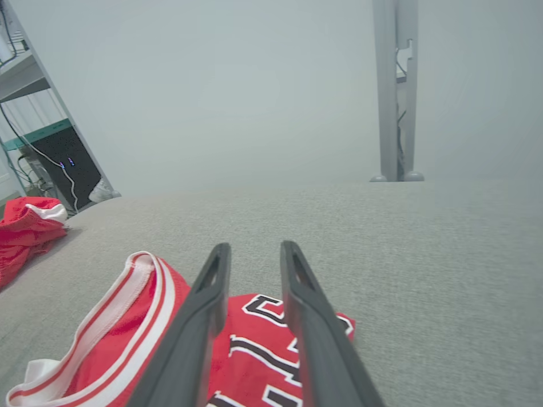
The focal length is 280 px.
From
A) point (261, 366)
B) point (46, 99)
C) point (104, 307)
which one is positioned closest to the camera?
point (261, 366)

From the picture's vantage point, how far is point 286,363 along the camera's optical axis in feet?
0.496

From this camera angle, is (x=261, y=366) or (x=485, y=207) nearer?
(x=261, y=366)

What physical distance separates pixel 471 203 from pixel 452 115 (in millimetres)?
344

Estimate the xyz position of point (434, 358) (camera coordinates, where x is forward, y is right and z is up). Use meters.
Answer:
(0.167, 0.097, -0.093)

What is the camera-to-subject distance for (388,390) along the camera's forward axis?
15.6cm

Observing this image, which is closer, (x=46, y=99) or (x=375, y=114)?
(x=375, y=114)

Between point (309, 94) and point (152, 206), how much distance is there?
403 mm

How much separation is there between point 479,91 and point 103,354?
2.214 ft

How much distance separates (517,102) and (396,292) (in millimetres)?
512

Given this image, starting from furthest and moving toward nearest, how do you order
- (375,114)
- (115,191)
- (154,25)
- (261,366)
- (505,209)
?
(115,191)
(154,25)
(375,114)
(505,209)
(261,366)

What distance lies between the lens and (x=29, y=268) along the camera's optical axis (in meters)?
0.393

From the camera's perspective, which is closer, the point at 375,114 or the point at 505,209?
the point at 505,209

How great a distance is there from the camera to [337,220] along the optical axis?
313 millimetres

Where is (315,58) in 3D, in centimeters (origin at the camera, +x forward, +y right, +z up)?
(59.4, 8.6, 29.0)

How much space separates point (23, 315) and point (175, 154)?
633 mm

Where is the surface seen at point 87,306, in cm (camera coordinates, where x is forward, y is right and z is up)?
(27.8, -19.6, -10.9)

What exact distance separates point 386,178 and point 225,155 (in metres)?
0.417

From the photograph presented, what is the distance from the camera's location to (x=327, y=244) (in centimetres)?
27.9

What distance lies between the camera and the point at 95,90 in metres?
0.838

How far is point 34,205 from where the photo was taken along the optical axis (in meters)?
0.432

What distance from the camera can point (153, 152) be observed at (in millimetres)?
891

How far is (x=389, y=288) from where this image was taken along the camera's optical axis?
21.7cm
